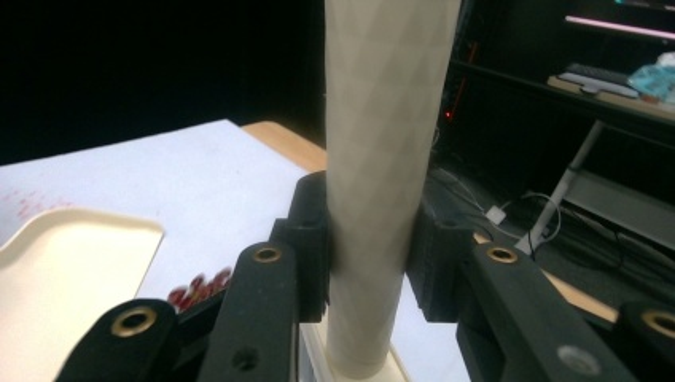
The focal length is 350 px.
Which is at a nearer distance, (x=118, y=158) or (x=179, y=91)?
(x=118, y=158)

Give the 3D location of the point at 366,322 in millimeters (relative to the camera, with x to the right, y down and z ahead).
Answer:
(9, 38, 101)

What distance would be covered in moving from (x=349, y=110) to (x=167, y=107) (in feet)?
3.950

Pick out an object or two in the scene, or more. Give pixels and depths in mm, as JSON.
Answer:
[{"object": "dustpan", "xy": [62, 279], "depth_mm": 298}]

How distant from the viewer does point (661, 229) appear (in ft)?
4.097

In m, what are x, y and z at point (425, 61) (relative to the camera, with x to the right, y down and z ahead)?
(0.016, -0.023, 0.061)

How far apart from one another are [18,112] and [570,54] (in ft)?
6.091

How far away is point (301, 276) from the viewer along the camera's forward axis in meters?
0.079

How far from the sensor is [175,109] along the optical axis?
3.730 feet

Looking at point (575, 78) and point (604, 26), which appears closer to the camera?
point (575, 78)

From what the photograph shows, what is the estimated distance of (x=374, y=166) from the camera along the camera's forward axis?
0.072 m

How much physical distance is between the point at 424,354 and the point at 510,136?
1576mm

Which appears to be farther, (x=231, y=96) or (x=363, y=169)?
(x=231, y=96)

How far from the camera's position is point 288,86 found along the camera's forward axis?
1516 mm

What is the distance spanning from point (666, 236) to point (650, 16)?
0.761m

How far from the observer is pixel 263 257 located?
7.2 cm

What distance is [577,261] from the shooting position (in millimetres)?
1482

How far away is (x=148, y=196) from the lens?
0.412 meters
